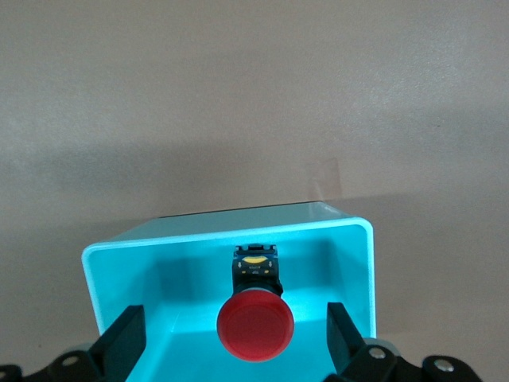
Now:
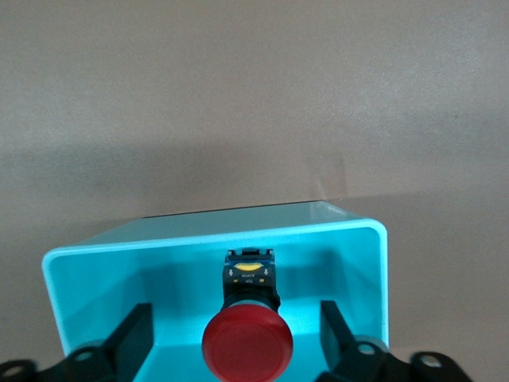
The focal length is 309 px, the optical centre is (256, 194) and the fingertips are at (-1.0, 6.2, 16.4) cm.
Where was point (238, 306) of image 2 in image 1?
[247, 293]
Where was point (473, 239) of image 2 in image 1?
[456, 234]
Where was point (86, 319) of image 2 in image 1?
[116, 306]
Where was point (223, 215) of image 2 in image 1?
[231, 214]
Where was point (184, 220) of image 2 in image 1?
[197, 219]
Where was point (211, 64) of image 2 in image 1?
[219, 81]
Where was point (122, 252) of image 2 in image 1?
[144, 247]
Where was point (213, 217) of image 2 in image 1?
[222, 216]
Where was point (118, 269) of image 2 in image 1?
[140, 262]
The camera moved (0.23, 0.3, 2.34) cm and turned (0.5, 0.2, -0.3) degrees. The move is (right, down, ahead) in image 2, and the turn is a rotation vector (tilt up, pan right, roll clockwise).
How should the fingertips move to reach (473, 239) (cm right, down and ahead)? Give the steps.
Same point in image 1: (456, 234)
Lens distortion: small
With the camera's turn undone = (456, 234) rotated by (-0.5, -0.2, 0.3) degrees = (454, 238)
Parallax in x = 454 − 473 = -19 px
Pixels from centre = 454 − 256 = 198 px
Depth = (focal length × move right − pixels from centre × move ahead) ÷ parallax = (309 × 0.23 − 198 × 2.34) ÷ (-19) = (71.07 − 463.32) ÷ (-19) = -392.25 ÷ (-19) = 20.6 cm
Right of the camera = (x − centre x) × depth ÷ focal length = (473 − 256) × 20.6 ÷ 309 = 14.5 cm
Down from the camera = (y − centre y) × depth ÷ focal length = (239 − 194) × 20.6 ÷ 309 = 3.0 cm
From the fingertips = (right, down, depth) − fingertips = (14.5, 3.0, 20.6) − (-1.0, 6.2, 16.4) = (15.5, -3.2, 4.2) cm
Is that point where the fingertips would close? no
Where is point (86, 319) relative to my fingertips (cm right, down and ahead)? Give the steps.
Same point in image 1: (116, 306)
Lens distortion: small
With the camera's turn undone = (116, 306) rotated by (-0.5, -0.2, 0.3) degrees = (114, 309)
Parallax in x = 114 − 86 = 28 px
Pixels from centre = 114 − 256 = -142 px
Depth = (focal length × move right − pixels from centre × move ahead) ÷ parallax = (309 × 0.23 − (-142) × 2.34) ÷ 28 = (71.07 − (-332.28)) ÷ 28 = 403.35 ÷ 28 = 14.4 cm
Right of the camera = (x − centre x) × depth ÷ focal length = (86 − 256) × 14.4 ÷ 309 = -7.9 cm
Down from the camera = (y − centre y) × depth ÷ focal length = (319 − 194) × 14.4 ÷ 309 = 5.8 cm
From the fingertips = (right, down, depth) − fingertips = (-7.9, 5.8, 14.4) − (-1.0, 6.2, 16.4) = (-6.9, -0.4, -2.0) cm
Is that point where the fingertips would close? no
